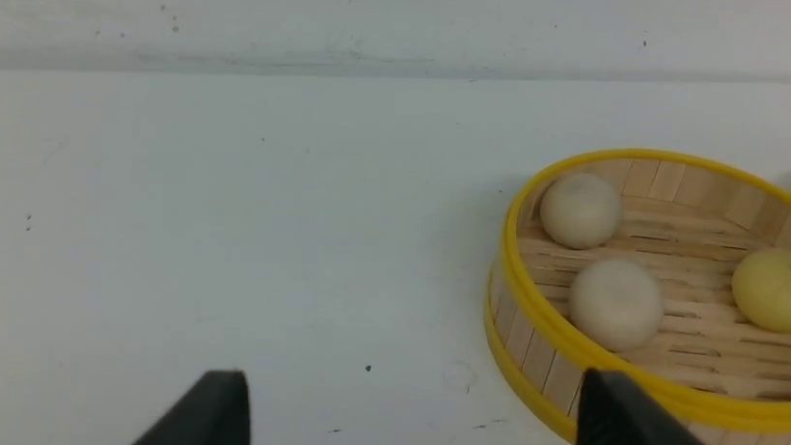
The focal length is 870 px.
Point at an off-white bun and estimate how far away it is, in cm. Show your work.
Pixel: (616, 292)
Endpoints: (569, 305), (662, 305)
Span in the image = 662 − 569 = 93 px
Physical span ≈ 5.1 cm
Distance = focal length × physical span / span in the image = 870 × 5.1 / 93 = 47.7 cm
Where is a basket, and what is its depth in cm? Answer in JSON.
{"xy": [753, 386], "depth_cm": 49.2}
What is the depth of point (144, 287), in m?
0.540
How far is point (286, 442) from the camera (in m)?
0.461
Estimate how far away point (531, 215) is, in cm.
57.0
